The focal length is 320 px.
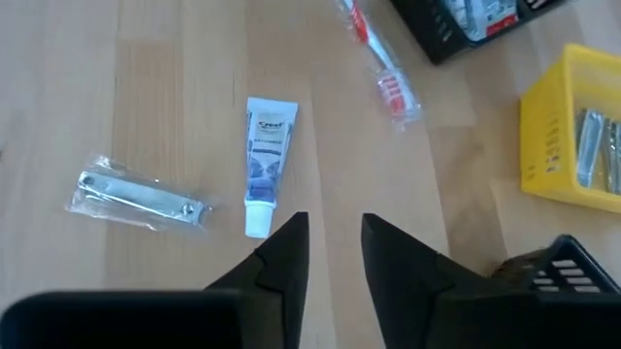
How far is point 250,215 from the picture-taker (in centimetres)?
19.9

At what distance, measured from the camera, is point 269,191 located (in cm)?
20.1

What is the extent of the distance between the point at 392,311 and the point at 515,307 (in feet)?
0.143

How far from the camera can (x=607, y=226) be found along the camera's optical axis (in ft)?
0.854

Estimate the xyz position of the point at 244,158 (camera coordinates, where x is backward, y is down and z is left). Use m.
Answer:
(-0.224, -0.010, 0.046)

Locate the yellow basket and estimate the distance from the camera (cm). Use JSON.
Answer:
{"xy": [543, 145], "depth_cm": 23.3}

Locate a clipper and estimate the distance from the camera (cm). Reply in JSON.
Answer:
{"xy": [137, 202], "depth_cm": 19.8}

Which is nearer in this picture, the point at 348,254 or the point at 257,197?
the point at 257,197

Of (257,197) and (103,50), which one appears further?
(103,50)

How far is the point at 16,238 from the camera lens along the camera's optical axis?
0.188 meters

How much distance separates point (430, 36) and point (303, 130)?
0.128 m

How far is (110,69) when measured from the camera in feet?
0.732

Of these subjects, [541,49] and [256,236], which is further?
[541,49]

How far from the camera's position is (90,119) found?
0.212 metres

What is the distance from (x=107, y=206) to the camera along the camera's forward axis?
20.0cm

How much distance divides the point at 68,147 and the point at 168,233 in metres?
0.088

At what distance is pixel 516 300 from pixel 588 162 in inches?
11.82

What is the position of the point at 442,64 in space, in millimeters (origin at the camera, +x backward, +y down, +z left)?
(-273, -95, -117)

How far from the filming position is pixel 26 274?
18.5cm

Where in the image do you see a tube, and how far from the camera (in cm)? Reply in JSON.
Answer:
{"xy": [263, 165], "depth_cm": 20.7}
